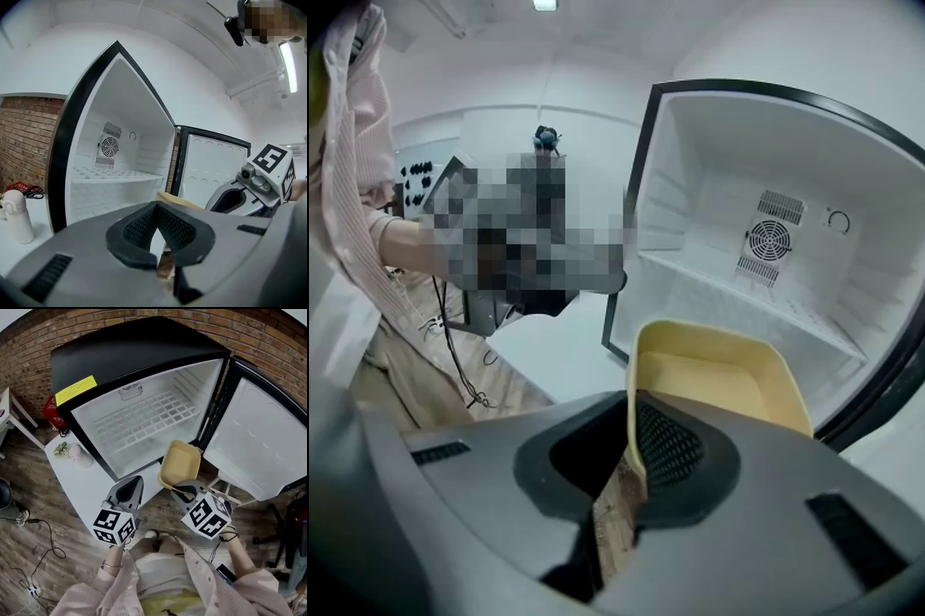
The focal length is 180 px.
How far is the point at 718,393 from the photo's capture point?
14.3 centimetres

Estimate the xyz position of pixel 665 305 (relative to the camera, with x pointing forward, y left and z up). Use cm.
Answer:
(27.1, -7.5, 0.3)

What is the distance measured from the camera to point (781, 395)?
0.417 feet

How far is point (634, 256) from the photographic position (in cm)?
27.4

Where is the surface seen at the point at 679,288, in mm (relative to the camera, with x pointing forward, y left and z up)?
(249, -89, 29)

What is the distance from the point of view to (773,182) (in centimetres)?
23.3

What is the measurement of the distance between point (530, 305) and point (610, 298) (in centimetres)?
15.4

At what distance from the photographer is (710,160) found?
0.285m

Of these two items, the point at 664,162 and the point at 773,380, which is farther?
the point at 664,162

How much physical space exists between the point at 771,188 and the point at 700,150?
0.161 metres

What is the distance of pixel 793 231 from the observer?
0.785 ft

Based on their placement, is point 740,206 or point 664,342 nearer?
point 664,342

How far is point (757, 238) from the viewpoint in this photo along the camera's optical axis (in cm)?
28.8

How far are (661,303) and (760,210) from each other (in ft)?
0.946

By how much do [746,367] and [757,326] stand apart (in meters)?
0.071

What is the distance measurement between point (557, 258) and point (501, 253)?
0.047 metres

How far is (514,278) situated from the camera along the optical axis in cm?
14.4

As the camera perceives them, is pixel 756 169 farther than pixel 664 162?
Yes

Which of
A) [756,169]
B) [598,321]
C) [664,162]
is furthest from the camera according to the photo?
[598,321]

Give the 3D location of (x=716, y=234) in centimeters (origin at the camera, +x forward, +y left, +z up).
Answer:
(34.7, -21.7, 16.4)

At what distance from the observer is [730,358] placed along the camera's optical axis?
6.10 inches

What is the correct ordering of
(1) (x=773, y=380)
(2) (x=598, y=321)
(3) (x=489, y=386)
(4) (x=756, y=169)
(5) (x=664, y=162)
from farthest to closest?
(3) (x=489, y=386)
(2) (x=598, y=321)
(4) (x=756, y=169)
(5) (x=664, y=162)
(1) (x=773, y=380)

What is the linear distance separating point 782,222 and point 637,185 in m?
0.292
